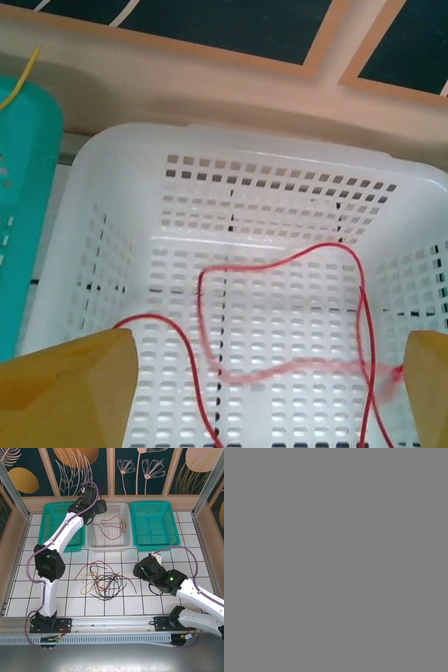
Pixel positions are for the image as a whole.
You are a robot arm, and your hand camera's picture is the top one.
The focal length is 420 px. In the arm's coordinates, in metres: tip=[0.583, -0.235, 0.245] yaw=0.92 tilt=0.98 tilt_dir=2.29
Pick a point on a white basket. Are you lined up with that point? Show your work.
White basket: pixel (245, 145)
Spot straight below the gripper: (176, 394)
Error right in the image: about 0.021 m
Error up in the image: about 0.142 m
Image right, in the arm's axes = (cos(yaw), sin(yaw)) = (cos(0.92), sin(0.92)) = (0.606, 0.796)
Image up, in the arm's axes = (-sin(yaw), cos(yaw)) = (-0.796, 0.606)
Move = error right * image right + error up * image up = 0.021 * (0.606, 0.796) + 0.142 * (-0.796, 0.606) = (-0.100, 0.103) m
New position = tip + move = (0.583, -0.235) + (-0.100, 0.103) = (0.483, -0.132) m
Distance to move = sqrt((-0.100)^2 + 0.103^2) = 0.144 m
Lined up (within 0.02 m)? 0.144 >= 0.02, so no
